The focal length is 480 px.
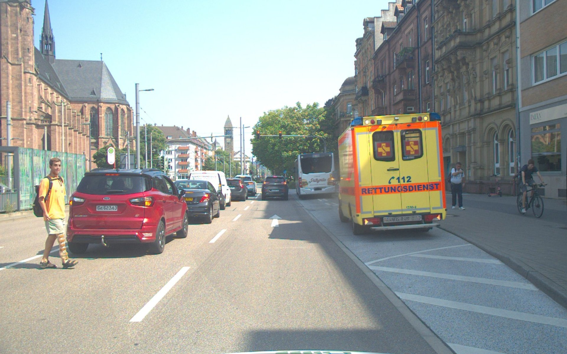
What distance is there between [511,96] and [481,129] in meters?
3.90

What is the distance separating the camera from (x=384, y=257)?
8.84 m

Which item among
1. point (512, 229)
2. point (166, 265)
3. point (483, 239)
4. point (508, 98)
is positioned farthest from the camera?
point (508, 98)

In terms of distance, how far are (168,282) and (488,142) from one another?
27.1m

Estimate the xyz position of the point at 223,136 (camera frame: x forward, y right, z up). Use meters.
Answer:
(49.10, -6.68, 3.74)

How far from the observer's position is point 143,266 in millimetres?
7999

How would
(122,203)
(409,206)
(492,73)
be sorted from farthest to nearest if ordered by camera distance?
(492,73), (409,206), (122,203)

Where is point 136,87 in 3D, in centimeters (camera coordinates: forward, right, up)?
(3920, -1243, 682)

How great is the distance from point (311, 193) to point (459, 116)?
11.5 meters

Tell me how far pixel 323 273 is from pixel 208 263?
2.11 meters

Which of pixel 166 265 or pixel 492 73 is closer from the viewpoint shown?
pixel 166 265

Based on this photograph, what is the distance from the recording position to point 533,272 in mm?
6417

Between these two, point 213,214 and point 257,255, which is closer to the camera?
point 257,255

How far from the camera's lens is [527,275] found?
6561mm

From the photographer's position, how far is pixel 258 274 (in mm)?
7367

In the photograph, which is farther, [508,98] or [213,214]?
[508,98]

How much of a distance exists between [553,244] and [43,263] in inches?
355

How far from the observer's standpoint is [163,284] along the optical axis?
655cm

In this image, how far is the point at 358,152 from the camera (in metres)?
11.0

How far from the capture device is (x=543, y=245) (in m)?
8.72

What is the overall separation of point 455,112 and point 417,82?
9442 millimetres

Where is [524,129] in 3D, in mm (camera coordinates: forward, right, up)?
(25342, 12549, 2270)

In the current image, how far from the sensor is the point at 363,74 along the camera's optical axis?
67.6 meters
